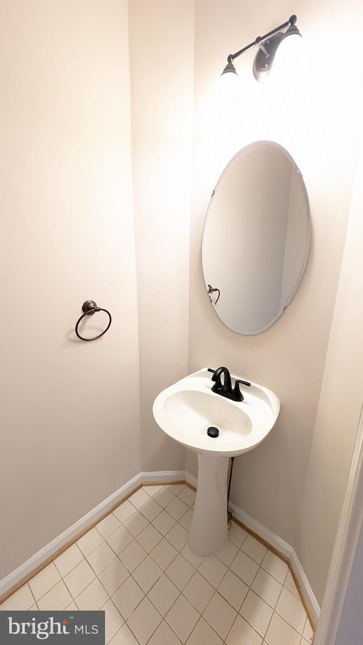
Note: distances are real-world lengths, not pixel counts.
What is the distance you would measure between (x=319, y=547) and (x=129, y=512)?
99cm

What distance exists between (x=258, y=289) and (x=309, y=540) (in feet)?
3.53

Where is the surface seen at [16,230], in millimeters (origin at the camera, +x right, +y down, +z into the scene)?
(-584, -325, 965)

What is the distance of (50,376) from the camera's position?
3.83 ft

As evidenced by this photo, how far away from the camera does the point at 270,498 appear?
1.34 metres

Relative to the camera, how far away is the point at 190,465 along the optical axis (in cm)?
171

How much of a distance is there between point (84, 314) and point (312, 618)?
154 centimetres

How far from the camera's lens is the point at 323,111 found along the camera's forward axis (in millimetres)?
908

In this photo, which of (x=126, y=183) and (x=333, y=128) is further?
(x=126, y=183)

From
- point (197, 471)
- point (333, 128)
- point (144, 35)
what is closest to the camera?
point (333, 128)

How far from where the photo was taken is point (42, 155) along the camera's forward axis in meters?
0.98

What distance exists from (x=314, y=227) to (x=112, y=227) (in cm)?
85

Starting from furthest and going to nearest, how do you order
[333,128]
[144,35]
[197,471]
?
[197,471] → [144,35] → [333,128]

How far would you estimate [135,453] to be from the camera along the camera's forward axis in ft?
5.44

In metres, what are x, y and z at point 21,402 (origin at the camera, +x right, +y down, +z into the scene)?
(-0.64, 0.32, 1.09)

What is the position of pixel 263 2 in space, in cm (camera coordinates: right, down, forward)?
(29, -115, 98)

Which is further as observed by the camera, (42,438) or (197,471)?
(197,471)

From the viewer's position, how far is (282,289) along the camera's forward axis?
1.10m

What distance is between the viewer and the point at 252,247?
118 centimetres

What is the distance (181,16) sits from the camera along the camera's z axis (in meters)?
1.16

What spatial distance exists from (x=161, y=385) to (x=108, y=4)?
1.69 m

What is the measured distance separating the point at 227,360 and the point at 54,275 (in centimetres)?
88

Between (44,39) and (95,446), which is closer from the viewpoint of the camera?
(44,39)
